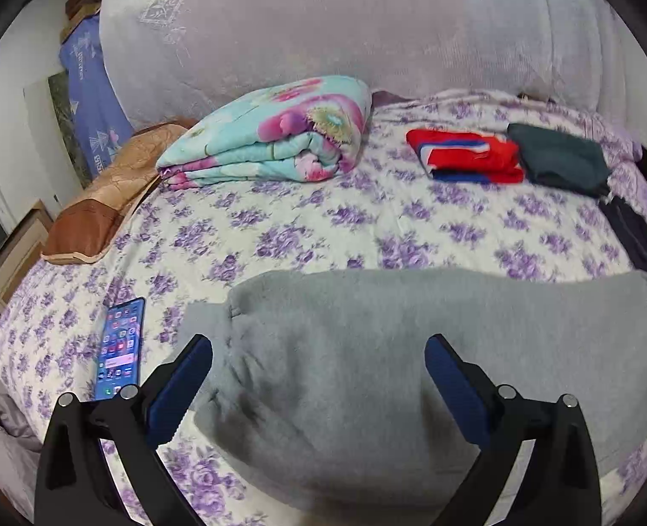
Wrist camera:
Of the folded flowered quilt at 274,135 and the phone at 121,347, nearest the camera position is the phone.
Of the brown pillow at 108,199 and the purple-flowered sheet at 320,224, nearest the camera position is the purple-flowered sheet.
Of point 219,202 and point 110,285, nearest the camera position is point 110,285.
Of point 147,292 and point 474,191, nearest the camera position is point 147,292.
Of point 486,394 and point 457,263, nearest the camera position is point 486,394.
